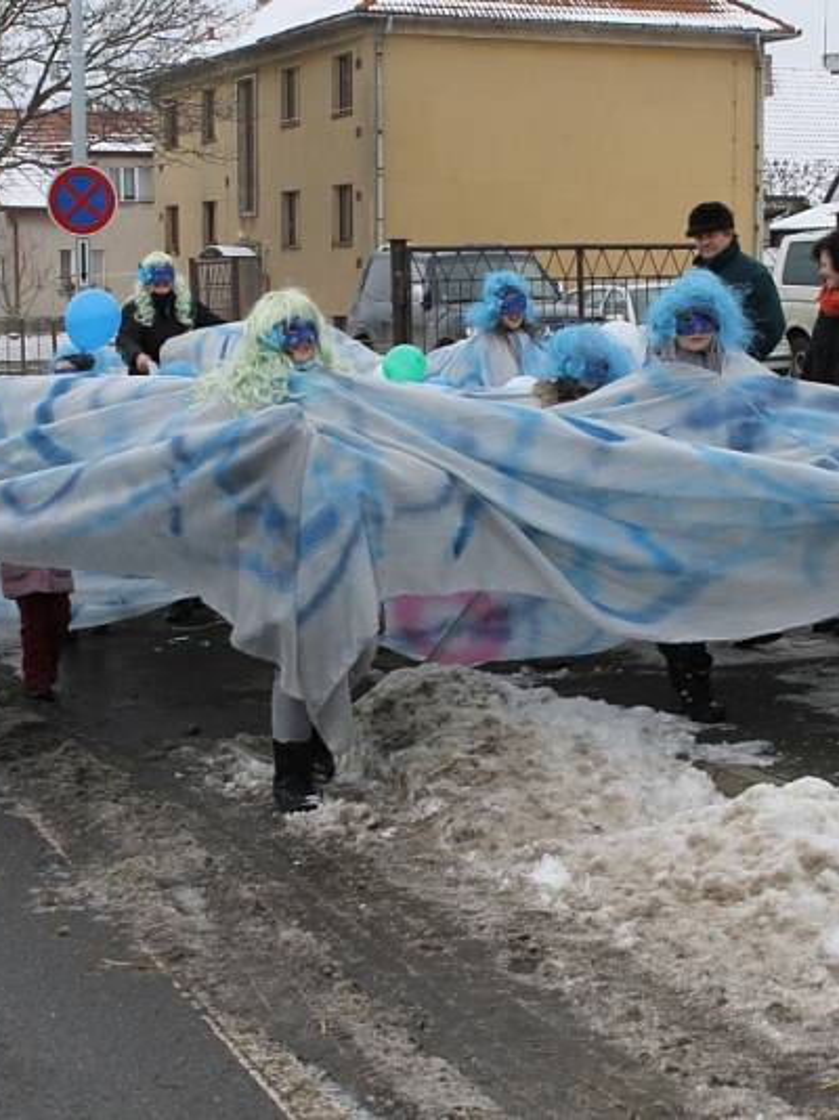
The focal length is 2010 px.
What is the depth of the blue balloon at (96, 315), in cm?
1019.5
